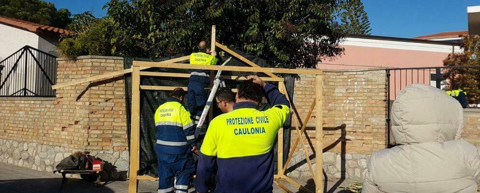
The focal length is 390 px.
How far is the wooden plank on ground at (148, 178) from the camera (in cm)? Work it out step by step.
Endpoints: (137, 177), (158, 178)
Actual span ≈ 38.3 cm
Span in pixels = √((158 - 137)² + (178 - 177)²) = 21 px
Depth = focal length · actual span / span in pixels = 390 · 38.3 / 21 = 711.3 cm
